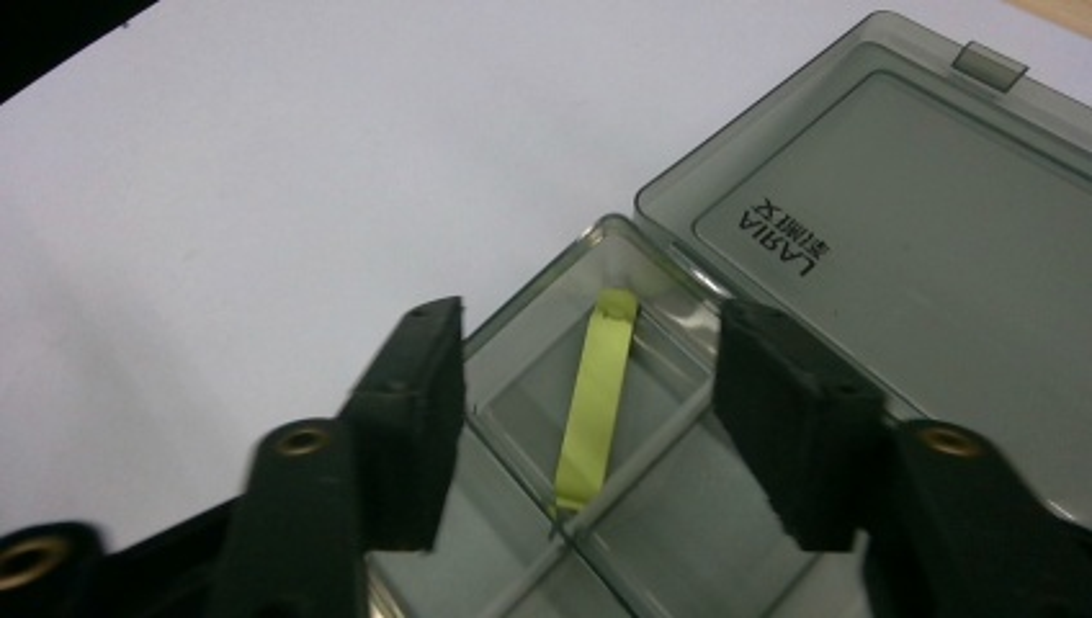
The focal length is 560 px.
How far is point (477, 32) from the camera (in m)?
0.237
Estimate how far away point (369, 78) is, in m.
0.234
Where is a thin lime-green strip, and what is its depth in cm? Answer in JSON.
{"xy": [596, 392], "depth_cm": 15.8}
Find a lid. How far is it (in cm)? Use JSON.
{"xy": [882, 207], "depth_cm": 17.6}
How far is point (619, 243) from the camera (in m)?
0.153
